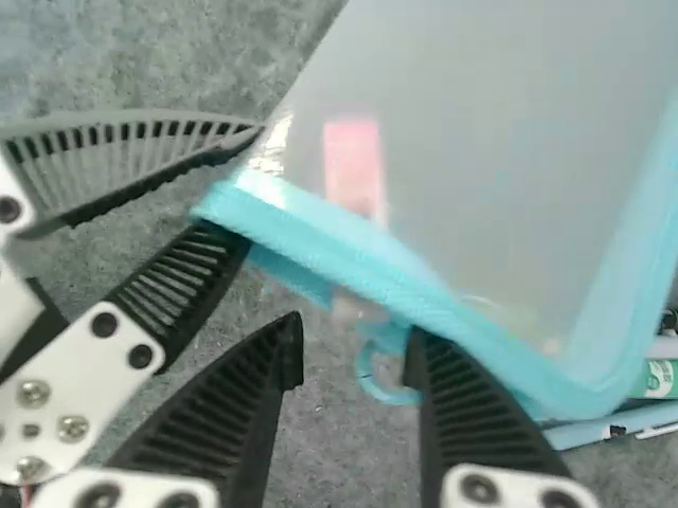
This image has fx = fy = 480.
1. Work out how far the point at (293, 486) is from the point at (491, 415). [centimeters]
21 cm
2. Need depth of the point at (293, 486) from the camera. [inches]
11 in
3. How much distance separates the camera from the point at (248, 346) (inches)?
5 in
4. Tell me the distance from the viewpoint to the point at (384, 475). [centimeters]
27 cm
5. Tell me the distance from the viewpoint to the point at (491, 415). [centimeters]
9 cm
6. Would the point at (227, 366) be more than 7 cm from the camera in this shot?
yep
